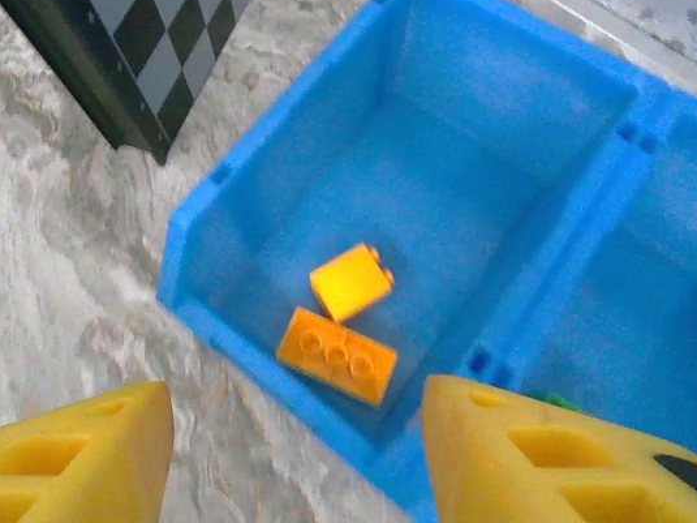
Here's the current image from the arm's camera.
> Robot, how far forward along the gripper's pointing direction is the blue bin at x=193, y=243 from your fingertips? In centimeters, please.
The axial distance from the jaws to the blue bin at x=193, y=243 is 15.2 cm.
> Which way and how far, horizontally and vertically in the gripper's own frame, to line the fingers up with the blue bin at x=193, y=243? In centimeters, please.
The in-plane displacement from the gripper axis to the blue bin at x=193, y=243 amounts to 4.9 cm to the left and 5.0 cm down.
